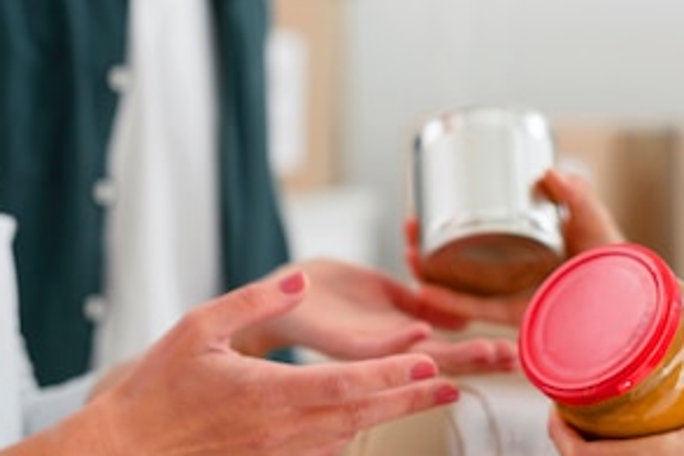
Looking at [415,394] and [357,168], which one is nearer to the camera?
[415,394]

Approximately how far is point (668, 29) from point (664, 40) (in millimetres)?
25

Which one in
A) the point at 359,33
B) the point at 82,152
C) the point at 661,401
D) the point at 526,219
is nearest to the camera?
the point at 661,401

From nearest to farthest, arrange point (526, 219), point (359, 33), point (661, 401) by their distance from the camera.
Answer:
point (661, 401) < point (526, 219) < point (359, 33)

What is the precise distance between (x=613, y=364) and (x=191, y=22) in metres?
1.14

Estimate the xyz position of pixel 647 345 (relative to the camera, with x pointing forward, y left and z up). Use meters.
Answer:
(0.77, -0.16, -0.06)

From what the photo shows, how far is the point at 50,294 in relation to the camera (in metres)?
1.63

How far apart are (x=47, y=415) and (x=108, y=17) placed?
626 millimetres

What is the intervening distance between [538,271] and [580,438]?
32cm

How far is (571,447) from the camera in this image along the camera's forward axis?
32.4 inches

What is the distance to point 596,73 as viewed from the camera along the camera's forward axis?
2.97 m

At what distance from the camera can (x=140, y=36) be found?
1750mm

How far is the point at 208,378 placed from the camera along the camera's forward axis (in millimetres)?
865

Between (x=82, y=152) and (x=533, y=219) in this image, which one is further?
(x=82, y=152)

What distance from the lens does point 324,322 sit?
1.15 metres

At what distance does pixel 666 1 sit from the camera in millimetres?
2947

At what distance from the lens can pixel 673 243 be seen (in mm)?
2533

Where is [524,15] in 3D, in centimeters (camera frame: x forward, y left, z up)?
(298, -36, 43)

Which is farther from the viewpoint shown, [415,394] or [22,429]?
[22,429]

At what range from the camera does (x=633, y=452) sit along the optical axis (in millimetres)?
794

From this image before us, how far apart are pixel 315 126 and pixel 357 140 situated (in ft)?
1.40

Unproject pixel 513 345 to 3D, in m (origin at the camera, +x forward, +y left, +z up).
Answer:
(1.07, -0.12, -0.08)

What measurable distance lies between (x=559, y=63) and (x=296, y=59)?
0.65 m
